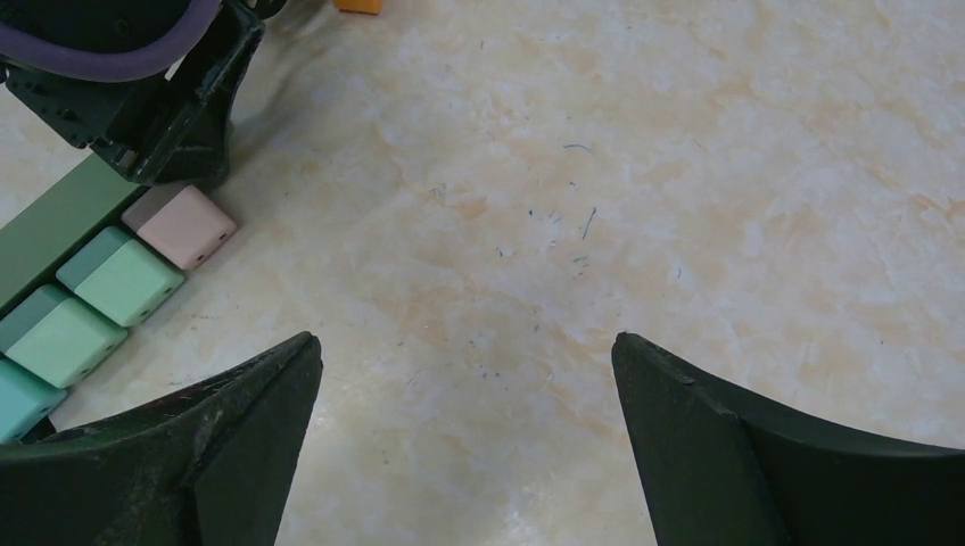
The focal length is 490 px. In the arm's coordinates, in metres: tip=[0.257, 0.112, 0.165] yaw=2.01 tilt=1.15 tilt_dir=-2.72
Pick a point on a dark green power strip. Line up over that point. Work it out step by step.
Dark green power strip: pixel (82, 205)
Spot straight below the gripper: (460, 381)
Gap right in the picture ≈ -0.218 m
Gap up in the picture ≈ 0.094 m
Picture right, in the arm's axes = (cos(yaw), sin(yaw)) = (cos(2.01), sin(2.01)) = (-0.425, 0.905)
Picture up, in the arm's axes = (-sin(yaw), cos(yaw)) = (-0.905, -0.425)
Move = gap right · picture right + gap up · picture up = -0.218 · (-0.425, 0.905) + 0.094 · (-0.905, -0.425) = (0.008, -0.237) m
Goal = tip + move = (0.257, 0.112) + (0.008, -0.237) = (0.265, -0.125) m
Length of the move = √(0.008² + (-0.237)²) = 0.237 m
Already lined up (within 0.02 m)? 0.237 ≥ 0.02, so no
